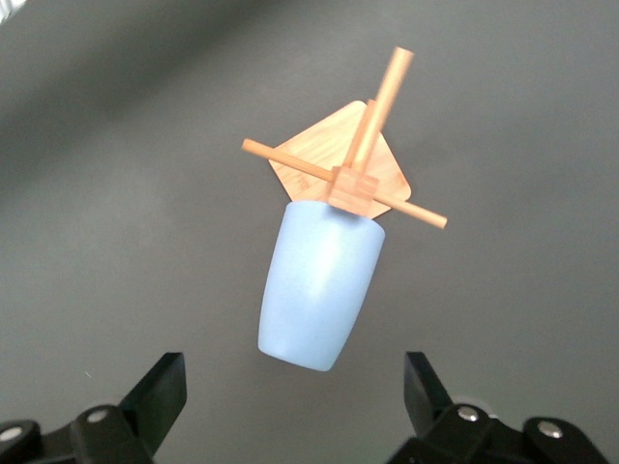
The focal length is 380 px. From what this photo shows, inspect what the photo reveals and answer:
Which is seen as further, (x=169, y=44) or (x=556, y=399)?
(x=556, y=399)

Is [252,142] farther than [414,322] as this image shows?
No

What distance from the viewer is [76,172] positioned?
574mm

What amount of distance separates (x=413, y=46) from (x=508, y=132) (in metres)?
0.185

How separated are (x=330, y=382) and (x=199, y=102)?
48.6 cm

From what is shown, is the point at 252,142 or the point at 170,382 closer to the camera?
the point at 170,382

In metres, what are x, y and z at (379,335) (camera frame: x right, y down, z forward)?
(0.108, 0.165, 0.602)

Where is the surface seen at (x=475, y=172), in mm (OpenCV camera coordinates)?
(242, -90, 553)

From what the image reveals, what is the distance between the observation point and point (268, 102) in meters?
0.547

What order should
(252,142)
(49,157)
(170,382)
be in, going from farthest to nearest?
(49,157) > (252,142) > (170,382)

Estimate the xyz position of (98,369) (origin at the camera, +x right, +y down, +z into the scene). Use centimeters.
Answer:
(-36.3, 23.1, 62.9)

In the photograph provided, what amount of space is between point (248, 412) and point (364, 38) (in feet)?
2.030

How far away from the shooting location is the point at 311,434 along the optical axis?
0.637 meters

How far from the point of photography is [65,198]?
581 millimetres

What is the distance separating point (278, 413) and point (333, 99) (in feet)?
1.694

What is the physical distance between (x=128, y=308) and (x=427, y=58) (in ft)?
1.971

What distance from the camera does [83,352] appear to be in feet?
2.050

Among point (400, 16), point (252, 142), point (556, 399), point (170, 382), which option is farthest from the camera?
point (556, 399)

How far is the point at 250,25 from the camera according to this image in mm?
529

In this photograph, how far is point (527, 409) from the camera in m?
0.614

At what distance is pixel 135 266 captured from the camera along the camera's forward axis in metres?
0.596

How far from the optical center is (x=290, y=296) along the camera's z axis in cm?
24.7

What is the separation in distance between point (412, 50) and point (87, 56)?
0.472 meters
